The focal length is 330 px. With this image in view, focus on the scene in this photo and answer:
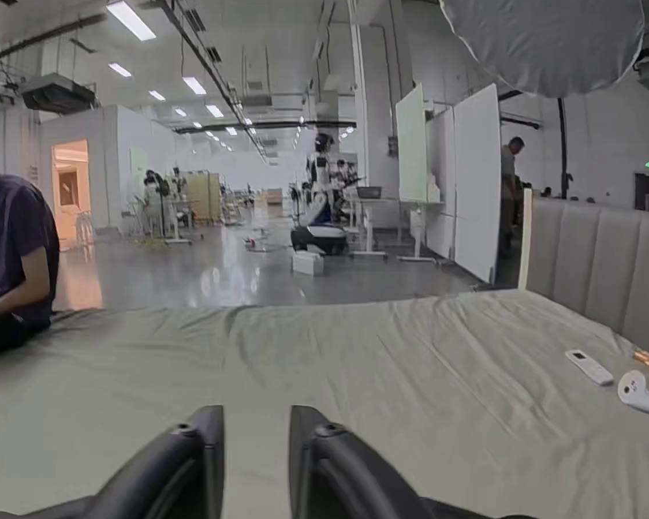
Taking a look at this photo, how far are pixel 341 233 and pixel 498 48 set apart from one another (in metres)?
3.165

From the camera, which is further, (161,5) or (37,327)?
(161,5)

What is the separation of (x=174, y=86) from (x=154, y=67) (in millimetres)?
739

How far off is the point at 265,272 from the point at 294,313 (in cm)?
254.0

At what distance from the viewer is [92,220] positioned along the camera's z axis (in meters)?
5.695

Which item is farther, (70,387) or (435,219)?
(435,219)

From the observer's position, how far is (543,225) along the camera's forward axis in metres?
1.031

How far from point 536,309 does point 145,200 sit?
6310 millimetres

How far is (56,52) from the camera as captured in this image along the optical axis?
13.807 feet

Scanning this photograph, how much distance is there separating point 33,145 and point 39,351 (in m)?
7.677

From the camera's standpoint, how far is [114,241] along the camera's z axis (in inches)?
216.15

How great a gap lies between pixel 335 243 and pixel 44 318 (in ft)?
11.544

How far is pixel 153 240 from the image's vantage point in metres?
5.120

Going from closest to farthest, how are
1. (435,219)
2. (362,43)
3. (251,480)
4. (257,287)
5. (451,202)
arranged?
(251,480)
(257,287)
(451,202)
(435,219)
(362,43)

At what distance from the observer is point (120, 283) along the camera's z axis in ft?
9.911

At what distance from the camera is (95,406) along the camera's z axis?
43.4cm

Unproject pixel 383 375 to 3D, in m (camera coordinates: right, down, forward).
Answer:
(0.121, 0.225, 0.620)

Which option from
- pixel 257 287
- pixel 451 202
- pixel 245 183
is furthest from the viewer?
pixel 245 183

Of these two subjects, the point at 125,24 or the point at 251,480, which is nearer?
the point at 251,480

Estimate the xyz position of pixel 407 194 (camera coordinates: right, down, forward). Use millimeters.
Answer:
(1123, -860, 4305)

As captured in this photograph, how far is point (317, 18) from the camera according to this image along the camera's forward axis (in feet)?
18.641

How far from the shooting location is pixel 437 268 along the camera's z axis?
3.553 meters

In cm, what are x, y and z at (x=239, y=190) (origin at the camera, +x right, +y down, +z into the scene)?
(-186.9, -155.4, 707.9)
